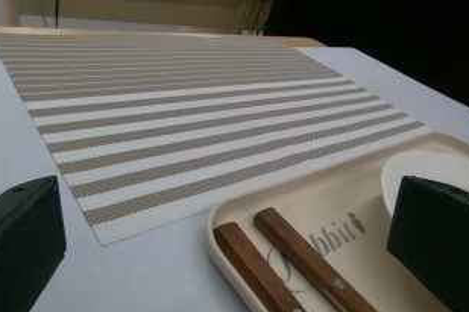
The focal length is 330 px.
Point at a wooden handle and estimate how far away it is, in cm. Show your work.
Location: (266, 283)
Edge pixels: (265, 305), (287, 288)
Span in pixels = sqrt((287 - 265)^2 + (305 - 288)^2) = 28 px
Physical span: about 1.4 cm
Depth = focal length * physical span / span in pixels = 330 * 1.4 / 28 = 16.5 cm
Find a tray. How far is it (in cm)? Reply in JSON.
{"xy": [328, 200], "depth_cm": 25.1}
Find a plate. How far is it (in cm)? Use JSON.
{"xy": [440, 167], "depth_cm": 27.2}
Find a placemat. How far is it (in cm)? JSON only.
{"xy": [181, 118], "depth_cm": 29.6}
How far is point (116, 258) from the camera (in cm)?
17.4
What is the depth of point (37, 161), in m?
0.214
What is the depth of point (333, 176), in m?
0.275
